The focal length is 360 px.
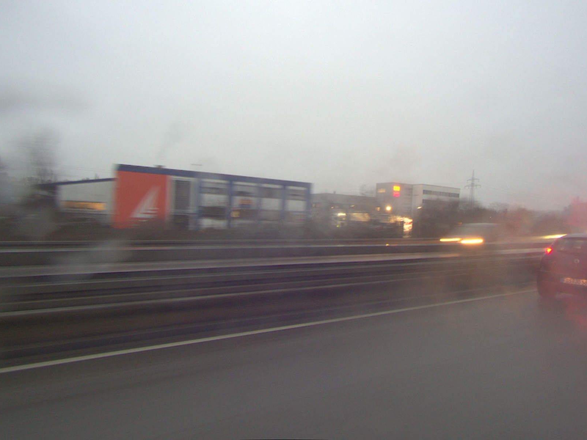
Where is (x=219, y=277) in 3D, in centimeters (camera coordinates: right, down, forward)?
(-122, 91, 589)

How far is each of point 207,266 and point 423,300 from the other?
433 cm

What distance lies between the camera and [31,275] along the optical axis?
5158mm

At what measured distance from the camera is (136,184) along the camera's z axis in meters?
41.5

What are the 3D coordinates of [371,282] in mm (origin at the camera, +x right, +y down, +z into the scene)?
(1769, 1382, 8295)

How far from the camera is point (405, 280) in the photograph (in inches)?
339

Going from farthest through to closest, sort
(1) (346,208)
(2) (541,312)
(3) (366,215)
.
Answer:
(1) (346,208) > (3) (366,215) > (2) (541,312)

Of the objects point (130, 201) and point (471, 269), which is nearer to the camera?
point (471, 269)

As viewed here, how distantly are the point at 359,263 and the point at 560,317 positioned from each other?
12.0ft

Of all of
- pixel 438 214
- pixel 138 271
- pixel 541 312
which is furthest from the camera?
pixel 438 214

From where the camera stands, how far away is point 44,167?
67.9ft

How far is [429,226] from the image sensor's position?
30404 mm

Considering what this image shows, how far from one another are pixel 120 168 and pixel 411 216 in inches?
1243

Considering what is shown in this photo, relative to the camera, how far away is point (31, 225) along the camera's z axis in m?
16.5

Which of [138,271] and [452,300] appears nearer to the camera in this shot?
[138,271]

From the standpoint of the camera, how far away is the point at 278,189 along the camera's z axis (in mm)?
50340

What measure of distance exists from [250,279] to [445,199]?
30.2m

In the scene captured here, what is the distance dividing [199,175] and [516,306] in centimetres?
4177

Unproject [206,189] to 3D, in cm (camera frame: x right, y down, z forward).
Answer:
(-1105, -381, 4580)

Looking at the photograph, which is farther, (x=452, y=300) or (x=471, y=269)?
(x=471, y=269)

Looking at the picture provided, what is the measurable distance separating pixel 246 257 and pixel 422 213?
26471 millimetres

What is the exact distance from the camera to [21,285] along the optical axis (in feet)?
15.1

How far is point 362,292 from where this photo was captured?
7182 mm
